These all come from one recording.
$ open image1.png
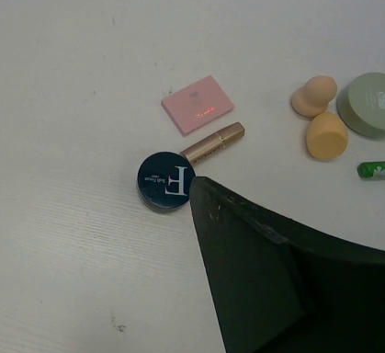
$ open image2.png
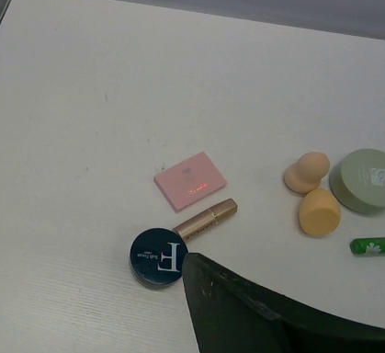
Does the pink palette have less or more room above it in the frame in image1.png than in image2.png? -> less
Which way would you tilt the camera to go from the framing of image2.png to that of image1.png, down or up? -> down
